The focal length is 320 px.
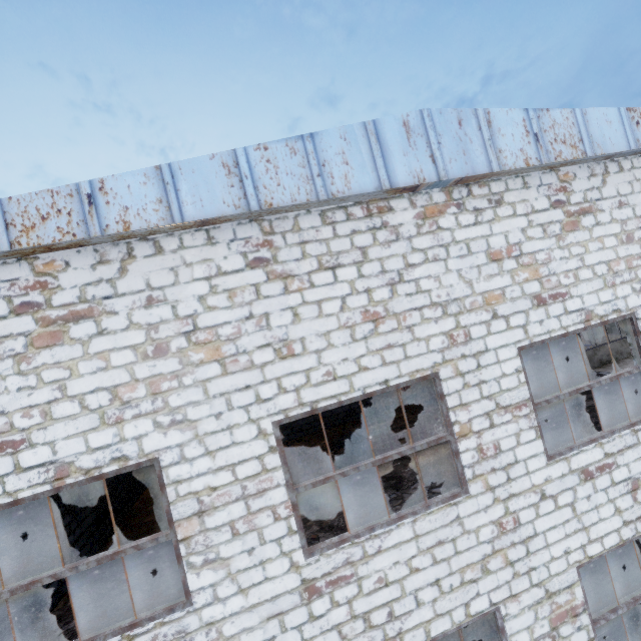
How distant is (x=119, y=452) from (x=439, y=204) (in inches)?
250

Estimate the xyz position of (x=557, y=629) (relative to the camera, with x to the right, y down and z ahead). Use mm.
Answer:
(4059, 5295, 5492)

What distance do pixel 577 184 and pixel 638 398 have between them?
7639mm

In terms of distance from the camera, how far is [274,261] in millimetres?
5027

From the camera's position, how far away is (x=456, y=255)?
567 centimetres

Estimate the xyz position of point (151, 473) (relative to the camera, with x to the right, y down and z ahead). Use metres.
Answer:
(-6.73, 6.09, 12.77)

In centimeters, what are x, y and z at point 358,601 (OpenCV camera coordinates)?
(57, 427, 487)

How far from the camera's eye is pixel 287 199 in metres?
4.84

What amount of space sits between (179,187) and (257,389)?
3.11 meters

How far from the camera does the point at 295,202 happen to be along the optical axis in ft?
15.9

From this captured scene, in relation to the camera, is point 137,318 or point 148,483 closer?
point 137,318

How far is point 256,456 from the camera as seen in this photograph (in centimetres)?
475

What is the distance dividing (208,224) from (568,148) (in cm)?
665

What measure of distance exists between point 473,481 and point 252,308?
4645 mm

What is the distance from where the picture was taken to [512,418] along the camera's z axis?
564 cm

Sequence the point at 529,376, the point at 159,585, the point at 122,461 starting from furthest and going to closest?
the point at 529,376
the point at 159,585
the point at 122,461

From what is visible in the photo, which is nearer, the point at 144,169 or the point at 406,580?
the point at 144,169

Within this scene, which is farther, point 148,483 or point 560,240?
point 148,483

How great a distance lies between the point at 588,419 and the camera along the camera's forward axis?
9.23 metres

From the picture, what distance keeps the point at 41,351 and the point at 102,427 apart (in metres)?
1.30

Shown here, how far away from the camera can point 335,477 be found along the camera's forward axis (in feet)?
16.4

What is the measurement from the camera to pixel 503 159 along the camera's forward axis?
223 inches

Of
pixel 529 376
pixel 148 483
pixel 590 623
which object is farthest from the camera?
pixel 529 376
